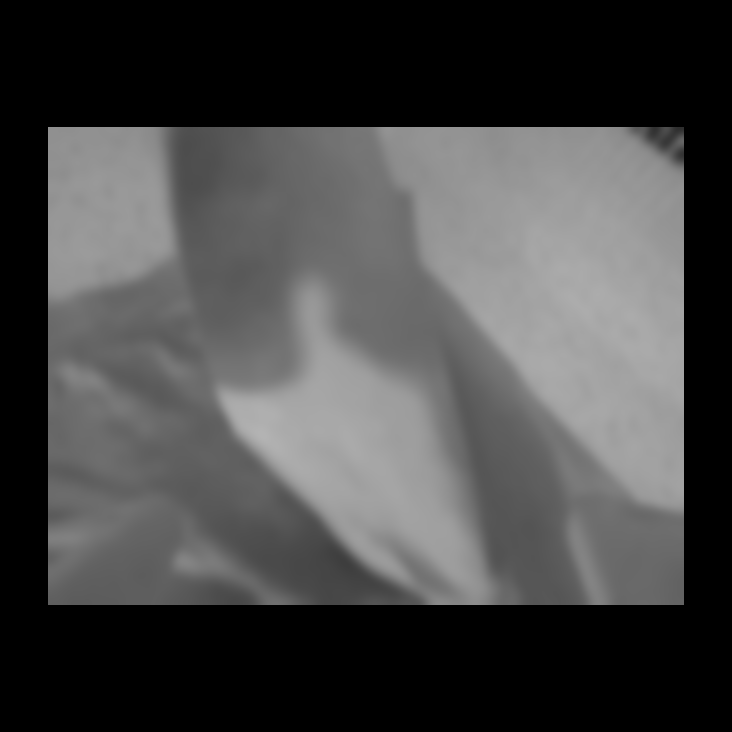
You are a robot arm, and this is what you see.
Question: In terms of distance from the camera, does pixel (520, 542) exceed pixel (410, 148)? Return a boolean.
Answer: False

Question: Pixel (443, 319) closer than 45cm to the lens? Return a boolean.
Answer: True

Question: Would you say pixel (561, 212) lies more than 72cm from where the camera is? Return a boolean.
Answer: False

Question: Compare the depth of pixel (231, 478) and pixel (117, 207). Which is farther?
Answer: Pixel (117, 207).

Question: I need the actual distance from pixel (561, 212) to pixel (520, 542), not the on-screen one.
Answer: 26.9cm.

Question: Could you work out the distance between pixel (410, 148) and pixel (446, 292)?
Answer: 14.7cm.

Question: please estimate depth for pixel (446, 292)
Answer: 24.5cm.

